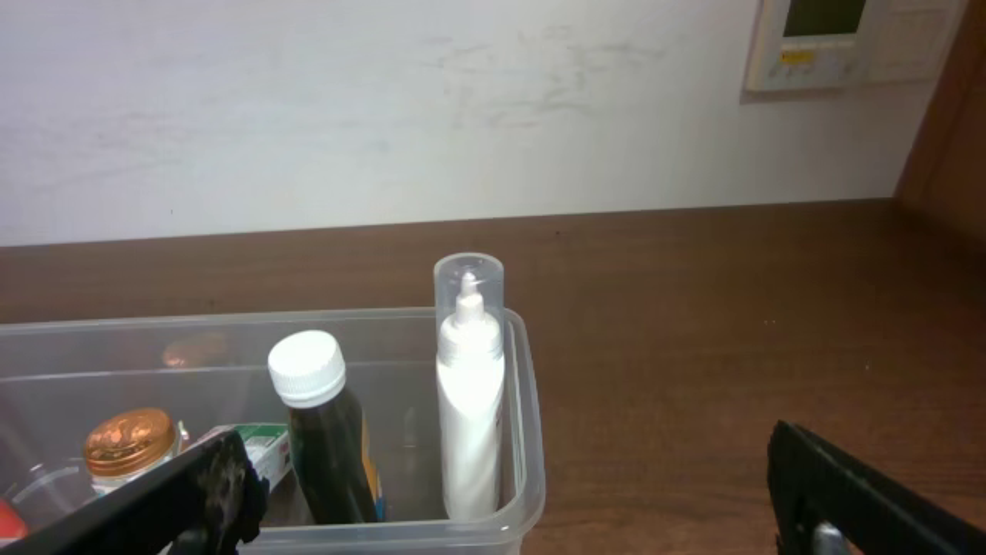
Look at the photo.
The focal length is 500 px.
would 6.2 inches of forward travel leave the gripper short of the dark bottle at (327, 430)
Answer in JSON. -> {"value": false}
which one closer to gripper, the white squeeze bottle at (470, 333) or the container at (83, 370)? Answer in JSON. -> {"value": "white squeeze bottle"}
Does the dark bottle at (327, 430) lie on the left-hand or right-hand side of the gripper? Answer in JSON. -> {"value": "left"}
